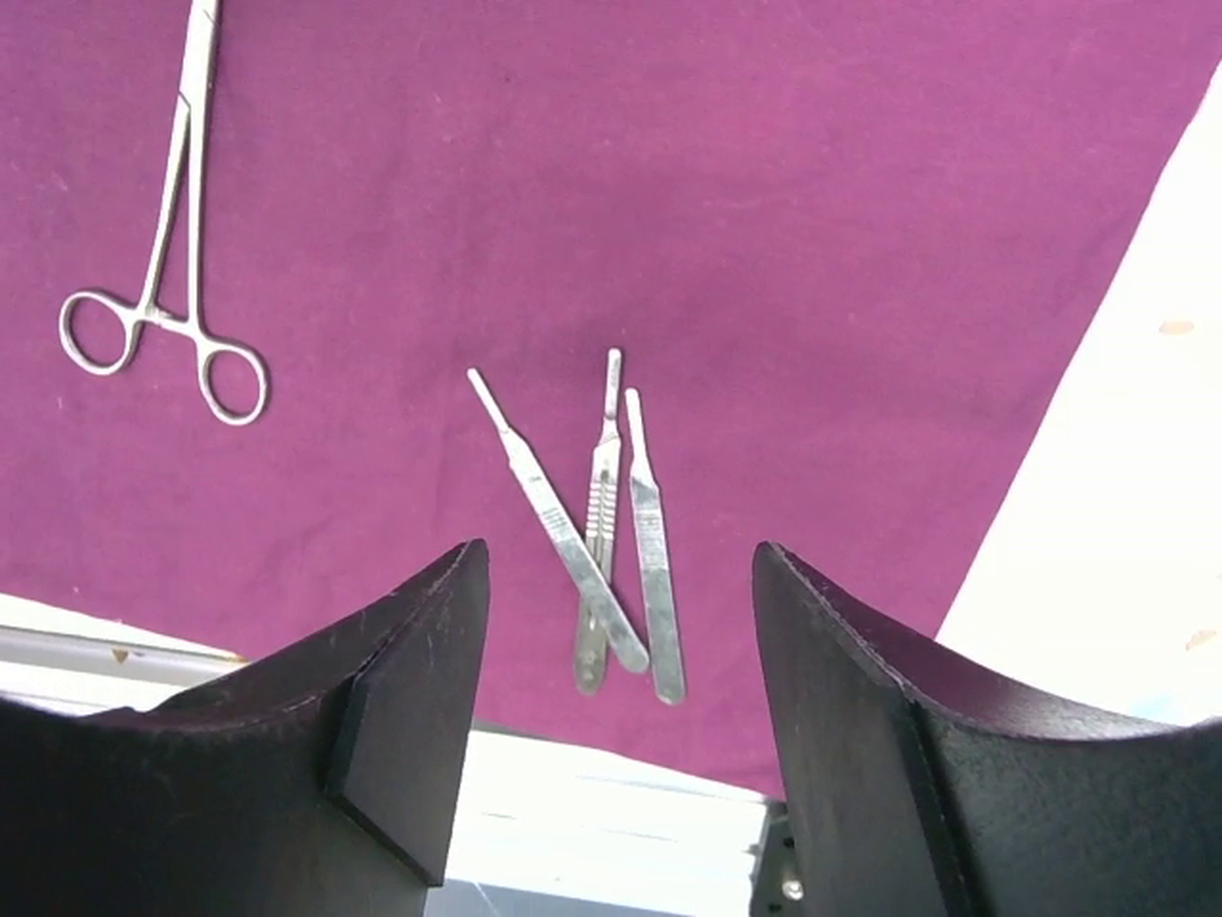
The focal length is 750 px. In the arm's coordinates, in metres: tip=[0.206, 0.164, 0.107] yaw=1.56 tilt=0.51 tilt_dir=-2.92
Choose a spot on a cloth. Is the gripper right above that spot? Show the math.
Cloth: at (842, 220)
Going straight down, the gripper lands at: (660, 414)
Offset right in the picture ~ 0.050 m
Offset up in the picture ~ 0.060 m
Picture right, in the arm's axes = (cos(yaw), sin(yaw)) = (cos(1.56), sin(1.56)) = (0.011, 1.000)
Picture up, in the arm's axes = (-sin(yaw), cos(yaw)) = (-1.000, 0.011)
Move = offset right * picture right + offset up * picture up = 0.050 * (0.011, 1.000) + 0.060 * (-1.000, 0.011) = (-0.059, 0.051) m
Target = tip + move = (0.206, 0.164) + (-0.059, 0.051) = (0.147, 0.215) m
Length of the move = sqrt((-0.059)**2 + 0.051**2) = 0.078 m
Lined up (within 0.02 m)? 0.078 >= 0.02, so no
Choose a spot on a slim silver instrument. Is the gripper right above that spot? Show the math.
Slim silver instrument: at (631, 650)
Going straight down, the gripper lands at: (660, 414)
Offset right in the picture ~ -0.009 m
Offset up in the picture ~ -0.093 m
Picture right, in the arm's axes = (cos(yaw), sin(yaw)) = (cos(1.56), sin(1.56)) = (0.011, 1.000)
Picture up, in the arm's axes = (-sin(yaw), cos(yaw)) = (-1.000, 0.011)
Move = offset right * picture right + offset up * picture up = -0.009 * (0.011, 1.000) + (-0.093) * (-1.000, 0.011) = (0.093, -0.010) m
Target = tip + move = (0.206, 0.164) + (0.093, -0.010) = (0.299, 0.154) m
Length of the move = sqrt(0.093**2 + (-0.010)**2) = 0.094 m
Lined up (within 0.02 m)? 0.094 >= 0.02, so no
